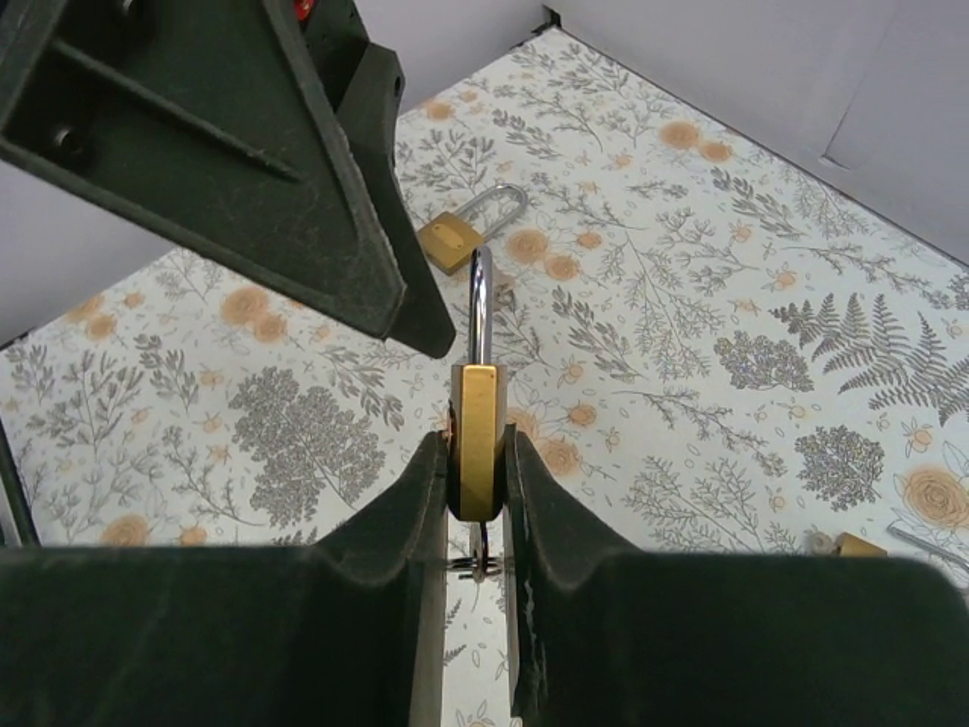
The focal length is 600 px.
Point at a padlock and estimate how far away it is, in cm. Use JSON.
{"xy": [479, 385], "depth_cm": 11.8}
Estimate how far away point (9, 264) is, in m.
0.558
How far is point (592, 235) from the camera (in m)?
0.535
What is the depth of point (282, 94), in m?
0.122
